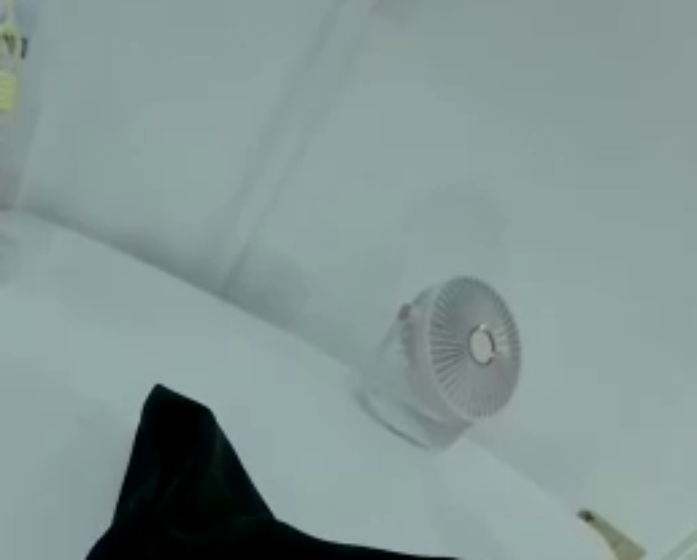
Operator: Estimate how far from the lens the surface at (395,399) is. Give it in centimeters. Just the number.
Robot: 45.6
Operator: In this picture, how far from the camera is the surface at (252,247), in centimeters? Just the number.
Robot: 54.1
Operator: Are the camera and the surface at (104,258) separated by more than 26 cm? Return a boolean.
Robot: true
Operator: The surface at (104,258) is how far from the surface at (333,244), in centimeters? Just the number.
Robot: 28.9
